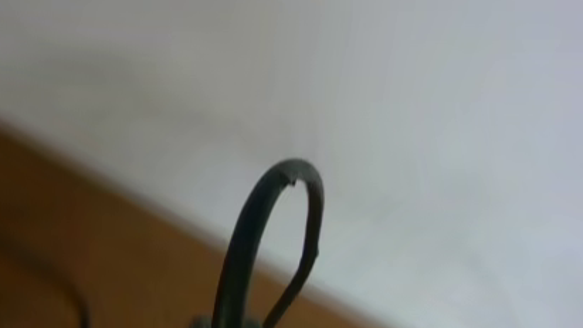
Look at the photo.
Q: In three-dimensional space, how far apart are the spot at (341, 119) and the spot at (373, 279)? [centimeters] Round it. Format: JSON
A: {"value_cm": 16}
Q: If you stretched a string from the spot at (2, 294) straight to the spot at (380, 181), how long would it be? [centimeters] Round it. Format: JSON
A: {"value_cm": 32}
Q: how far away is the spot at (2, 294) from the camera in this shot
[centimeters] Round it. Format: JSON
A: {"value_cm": 35}
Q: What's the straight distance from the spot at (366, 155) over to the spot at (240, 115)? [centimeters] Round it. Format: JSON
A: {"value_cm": 10}
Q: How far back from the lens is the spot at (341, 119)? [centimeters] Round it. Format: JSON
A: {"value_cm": 33}
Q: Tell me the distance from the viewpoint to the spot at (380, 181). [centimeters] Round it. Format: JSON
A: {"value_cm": 35}
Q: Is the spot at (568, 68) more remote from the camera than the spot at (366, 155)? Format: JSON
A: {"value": false}
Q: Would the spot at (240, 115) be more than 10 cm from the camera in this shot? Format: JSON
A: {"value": true}
